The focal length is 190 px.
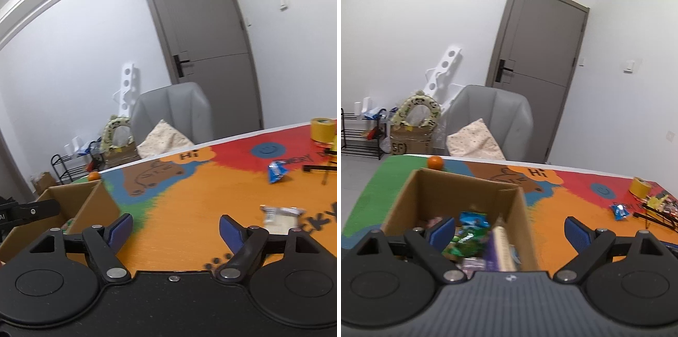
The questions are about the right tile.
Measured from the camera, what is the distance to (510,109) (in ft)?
3.44

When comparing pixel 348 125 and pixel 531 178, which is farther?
pixel 348 125

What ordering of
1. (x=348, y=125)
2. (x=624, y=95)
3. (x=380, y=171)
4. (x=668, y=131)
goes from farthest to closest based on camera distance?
1. (x=348, y=125)
2. (x=624, y=95)
3. (x=668, y=131)
4. (x=380, y=171)

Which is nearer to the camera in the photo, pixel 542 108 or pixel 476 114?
pixel 476 114

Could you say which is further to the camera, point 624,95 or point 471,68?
point 471,68

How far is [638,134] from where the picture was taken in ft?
3.37

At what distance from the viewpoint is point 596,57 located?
1.44 metres

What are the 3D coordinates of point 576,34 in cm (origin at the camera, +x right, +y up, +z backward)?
(71.5, 144.0, -162.5)

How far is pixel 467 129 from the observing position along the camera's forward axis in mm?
995

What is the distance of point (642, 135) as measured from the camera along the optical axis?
99.0 cm

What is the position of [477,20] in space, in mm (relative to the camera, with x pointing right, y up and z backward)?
(-300, 1401, -1425)

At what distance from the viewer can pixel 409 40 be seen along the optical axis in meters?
1.36

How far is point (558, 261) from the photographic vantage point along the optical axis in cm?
28.9

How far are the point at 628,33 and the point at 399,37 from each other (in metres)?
2.02

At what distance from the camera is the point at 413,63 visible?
1.49 m

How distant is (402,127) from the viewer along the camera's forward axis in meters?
1.45

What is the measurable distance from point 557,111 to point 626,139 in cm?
103.9

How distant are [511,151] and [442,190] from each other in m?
0.81

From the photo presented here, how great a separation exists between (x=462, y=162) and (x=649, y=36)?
1436mm

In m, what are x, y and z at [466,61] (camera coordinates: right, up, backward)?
(-0.402, 1.018, -1.608)

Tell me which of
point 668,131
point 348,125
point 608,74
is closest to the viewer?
point 668,131

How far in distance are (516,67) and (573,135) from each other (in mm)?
870

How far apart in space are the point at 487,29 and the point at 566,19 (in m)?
0.84
